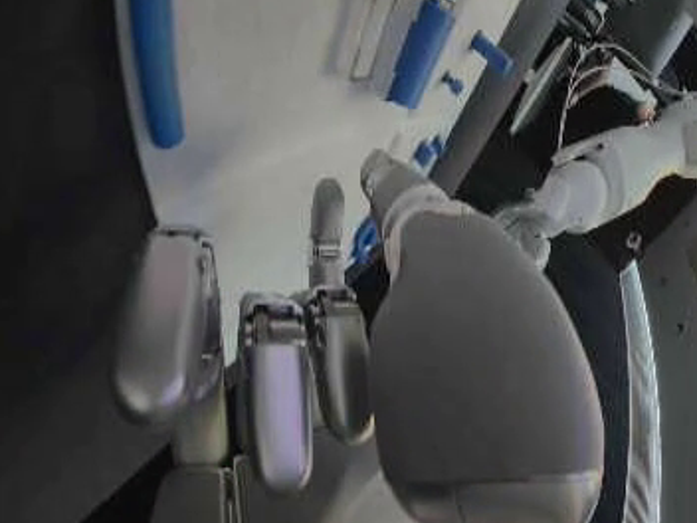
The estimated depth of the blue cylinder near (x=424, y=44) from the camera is 5.4 inches.
